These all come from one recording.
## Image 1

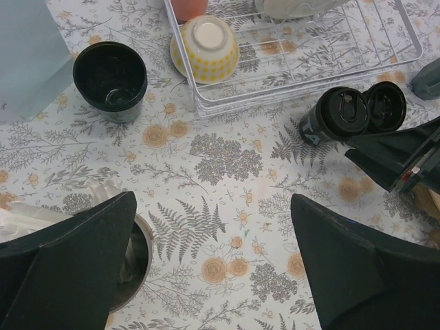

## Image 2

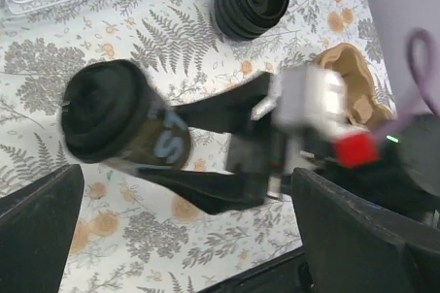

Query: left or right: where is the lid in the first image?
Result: right
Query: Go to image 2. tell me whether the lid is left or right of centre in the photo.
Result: left
